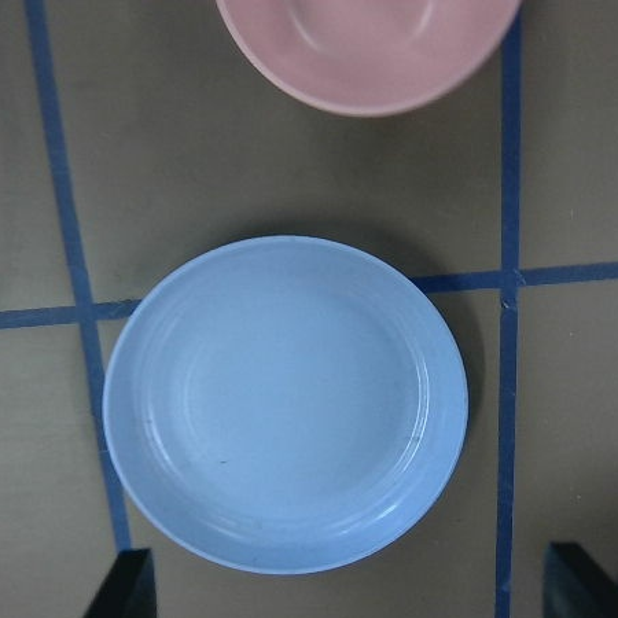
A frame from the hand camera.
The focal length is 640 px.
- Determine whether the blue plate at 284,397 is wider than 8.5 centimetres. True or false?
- True
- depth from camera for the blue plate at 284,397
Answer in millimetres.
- Approximately 374 millimetres
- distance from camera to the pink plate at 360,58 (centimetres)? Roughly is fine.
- Approximately 31 centimetres
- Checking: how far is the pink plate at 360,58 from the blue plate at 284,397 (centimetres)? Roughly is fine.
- Approximately 19 centimetres
